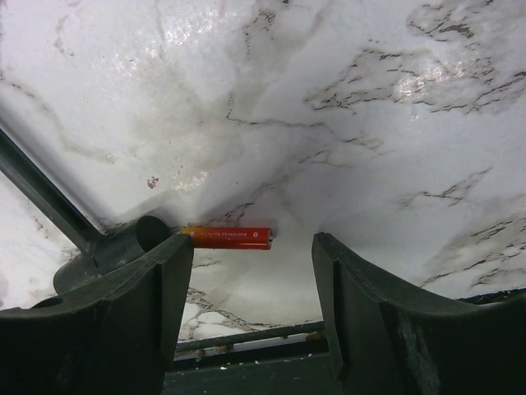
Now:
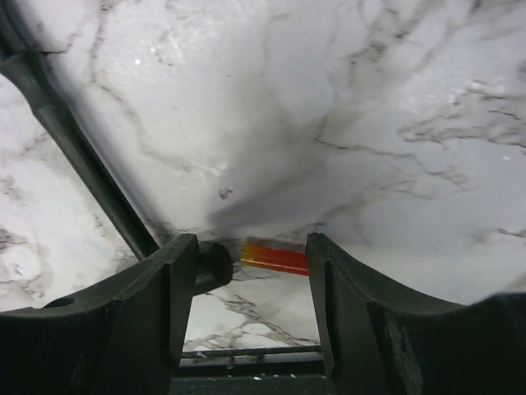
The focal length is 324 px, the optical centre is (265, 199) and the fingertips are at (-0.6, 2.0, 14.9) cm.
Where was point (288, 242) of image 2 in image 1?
[223, 226]
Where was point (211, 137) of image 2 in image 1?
[126, 126]
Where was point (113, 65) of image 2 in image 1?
[17, 60]
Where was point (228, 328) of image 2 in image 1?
[184, 320]
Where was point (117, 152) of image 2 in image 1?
[42, 150]
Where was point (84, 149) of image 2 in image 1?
[10, 152]
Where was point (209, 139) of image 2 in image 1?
[125, 128]
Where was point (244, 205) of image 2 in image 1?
[172, 192]
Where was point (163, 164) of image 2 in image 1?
[87, 157]
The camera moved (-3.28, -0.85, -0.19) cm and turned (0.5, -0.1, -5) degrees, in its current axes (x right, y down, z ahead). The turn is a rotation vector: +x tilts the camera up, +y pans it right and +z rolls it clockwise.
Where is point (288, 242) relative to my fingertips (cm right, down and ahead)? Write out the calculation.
Match in image 1: (223, 226)
Lens distortion: small
Corrected for the turn = (223, 226) rotated by (-0.5, 0.1, 5) degrees = (221, 225)
Disparity in x = 221 - 288 = -67 px
Pixels from centre = 221 - 265 = -44 px
Depth = (focal length × move right - pixels from centre × move ahead) / disparity = (324 × (-3.28) - (-44) × (-0.19)) / (-67) = (-1062.72 - 8.36) / (-67) = -1071.08 / (-67) = 16.0 cm
Right of the camera = (x - centre x) × depth / focal length = (288 - 265) × 16.0 / 324 = 1.1 cm
Down from the camera = (y - centre y) × depth / focal length = (242 - 199) × 16.0 / 324 = 2.1 cm
Offset = (right, down, depth) - fingertips = (1.1, 2.1, 16.0) - (-0.6, 2.0, 14.9) = (1.7, 0.1, 1.1) cm
Between the fingers? maybe
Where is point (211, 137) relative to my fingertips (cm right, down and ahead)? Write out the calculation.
Match in image 1: (126, 126)
Lens distortion: small
Corrected for the turn = (126, 126) rotated by (-0.5, 0.1, 5) degrees = (134, 117)
Disparity in x = 134 - 211 = -77 px
Pixels from centre = 134 - 265 = -131 px
Depth = (focal length × move right - pixels from centre × move ahead) / disparity = (324 × (-3.28) - (-131) × (-0.19)) / (-77) = (-1062.72 - 24.89) / (-77) = -1087.61 / (-77) = 14.1 cm
Right of the camera = (x - centre x) × depth / focal length = (211 - 265) × 14.1 / 324 = -2.4 cm
Down from the camera = (y - centre y) × depth / focal length = (137 - 199) × 14.1 / 324 = -2.7 cm
Offset = (right, down, depth) - fingertips = (-2.4, -2.7, 14.1) - (-0.6, 2.0, 14.9) = (-1.8, -4.7, -0.8) cm
Between the fingers? no
